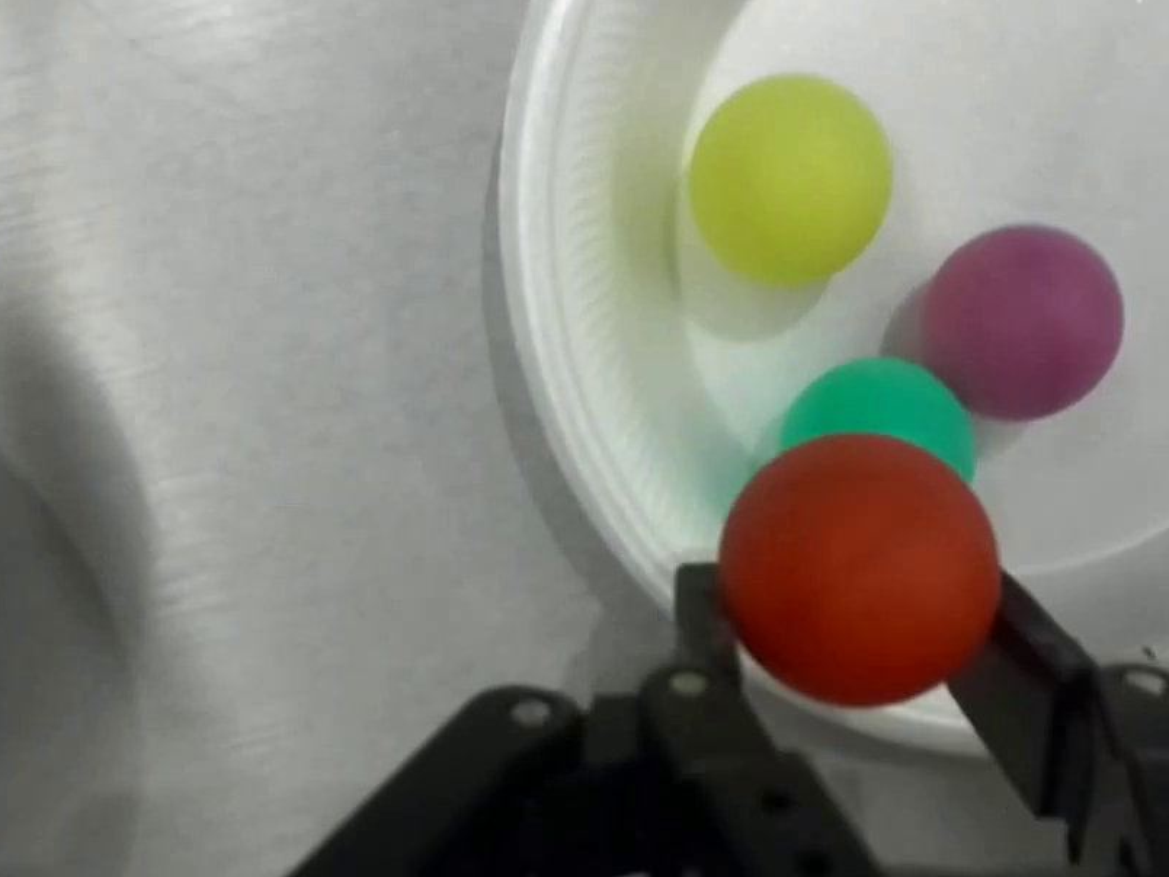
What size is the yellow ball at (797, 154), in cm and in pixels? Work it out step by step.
True size ≈ 3.9 cm
Opposite edges: (757, 278), (823, 79)
Size in pixels = √((823 − 757)² + (278 − 79)²) = 210 px
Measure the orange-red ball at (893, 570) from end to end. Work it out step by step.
True size ≈ 3.9 cm
Opposite edges: (718, 570), (999, 570)
Size in pixels = 999 − 718 = 281 px
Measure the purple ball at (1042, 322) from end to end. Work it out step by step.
True size ≈ 3.6 cm
Opposite edges: (924, 322), (1123, 322)
Size in pixels = 1123 − 924 = 199 px
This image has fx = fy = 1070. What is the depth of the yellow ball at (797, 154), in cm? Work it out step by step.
Distance = focal length × true size ÷ size in pixels = 1070 × 3.9 ÷ 210 = 19.9 cm
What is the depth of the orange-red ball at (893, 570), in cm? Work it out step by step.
Distance = focal length × true size ÷ size in pixels = 1070 × 3.9 ÷ 281 = 14.9 cm
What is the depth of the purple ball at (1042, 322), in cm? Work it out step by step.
Distance = focal length × true size ÷ size in pixels = 1070 × 3.6 ÷ 199 = 19.4 cm
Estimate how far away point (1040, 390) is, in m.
0.203
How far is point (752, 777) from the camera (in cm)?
10.1
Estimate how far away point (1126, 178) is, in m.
0.231
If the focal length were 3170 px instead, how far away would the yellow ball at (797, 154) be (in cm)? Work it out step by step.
Distance = focal length × true size ÷ size in pixels = 3170 × 3.9 ÷ 210 = 58.9 cm
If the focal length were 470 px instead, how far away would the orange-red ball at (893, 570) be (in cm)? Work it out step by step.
Distance = focal length × true size ÷ size in pixels = 470 × 3.9 ÷ 281 = 6.5 cm
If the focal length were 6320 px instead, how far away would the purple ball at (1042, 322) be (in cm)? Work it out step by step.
Distance = focal length × true size ÷ size in pixels = 6320 × 3.6 ÷ 199 = 114.3 cm
